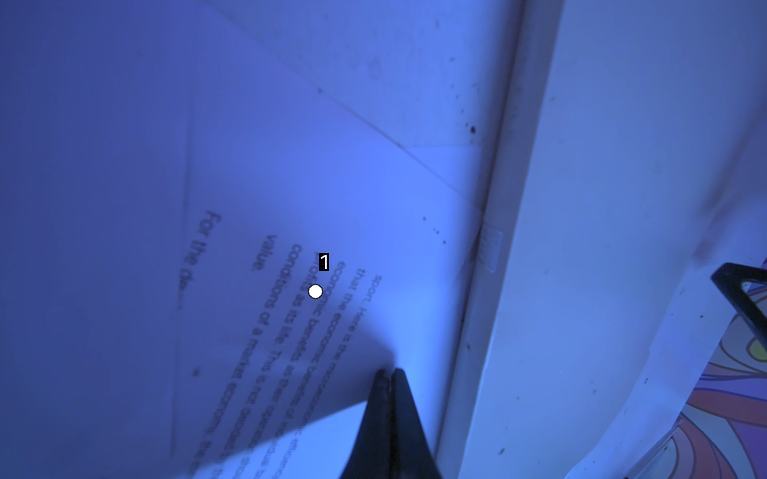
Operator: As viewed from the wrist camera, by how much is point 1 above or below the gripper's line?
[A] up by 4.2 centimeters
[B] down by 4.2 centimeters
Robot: [A]
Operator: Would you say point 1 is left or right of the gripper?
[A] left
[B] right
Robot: [A]
